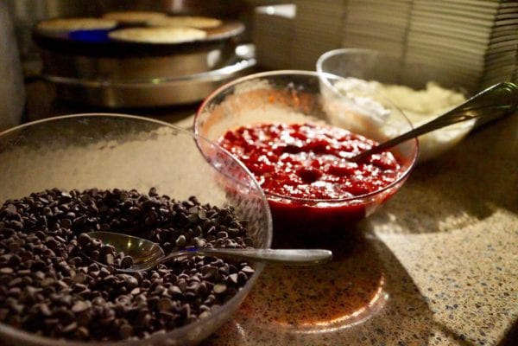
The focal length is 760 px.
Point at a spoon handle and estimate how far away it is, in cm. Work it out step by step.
Position in the image: (263, 254)
Endpoints: (165, 258), (331, 258)
Span in pixels = 331 - 165 = 166 px
True span ≈ 11.8 cm
Distance from the camera = focal length · true span / span in pixels = 760 · 11.8 / 166 = 54.0 cm
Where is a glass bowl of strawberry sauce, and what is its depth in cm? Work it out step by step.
Position in the image: (308, 147)
Endpoints: (206, 99), (398, 189)
Span in pixels = √((398 - 206)² + (189 - 99)²) = 212 px
True span ≈ 19.5 cm
Distance from the camera = focal length · true span / span in pixels = 760 · 19.5 / 212 = 69.9 cm
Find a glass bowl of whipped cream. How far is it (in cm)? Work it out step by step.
Position in the image: (397, 92)
Endpoints: (318, 60), (471, 128)
Span in pixels = √((471 - 318)² + (128 - 60)²) = 167 px
True span ≈ 18.1 cm
Distance from the camera = focal length · true span / span in pixels = 760 · 18.1 / 167 = 82.4 cm
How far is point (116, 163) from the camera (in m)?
0.670
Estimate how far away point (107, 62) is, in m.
0.776
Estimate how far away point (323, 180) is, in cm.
64.4
